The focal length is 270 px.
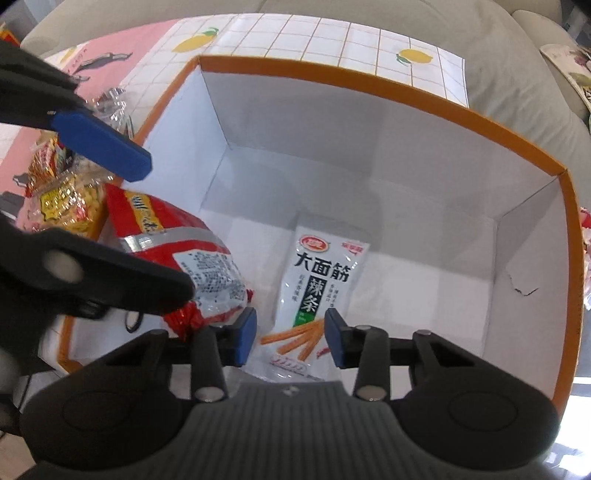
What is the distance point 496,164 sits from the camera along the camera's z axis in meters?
0.163

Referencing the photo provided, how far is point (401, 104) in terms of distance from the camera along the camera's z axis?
5.99 inches

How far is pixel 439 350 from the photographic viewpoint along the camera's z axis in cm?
7.5

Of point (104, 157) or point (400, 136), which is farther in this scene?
point (400, 136)

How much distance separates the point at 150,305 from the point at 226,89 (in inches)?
6.83

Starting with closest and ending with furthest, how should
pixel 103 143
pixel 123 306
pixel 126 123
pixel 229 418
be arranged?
pixel 229 418 < pixel 123 306 < pixel 103 143 < pixel 126 123

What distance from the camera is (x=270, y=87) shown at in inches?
6.71

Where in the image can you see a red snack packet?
(177, 240)

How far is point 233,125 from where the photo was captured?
0.227 m

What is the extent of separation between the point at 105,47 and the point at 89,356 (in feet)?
2.007

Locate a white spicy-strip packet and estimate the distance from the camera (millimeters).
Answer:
(320, 295), 212 millimeters

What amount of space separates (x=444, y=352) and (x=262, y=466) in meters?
0.065

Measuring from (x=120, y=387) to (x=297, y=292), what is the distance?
169 mm

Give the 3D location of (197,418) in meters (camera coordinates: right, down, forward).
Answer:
(-0.019, 0.033, 0.045)

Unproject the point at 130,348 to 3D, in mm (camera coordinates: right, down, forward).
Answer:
(-50, 31, 71)

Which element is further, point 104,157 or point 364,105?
point 364,105

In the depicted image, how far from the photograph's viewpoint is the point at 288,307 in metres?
0.210

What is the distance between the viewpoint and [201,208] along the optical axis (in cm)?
24.6

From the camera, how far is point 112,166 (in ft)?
0.372
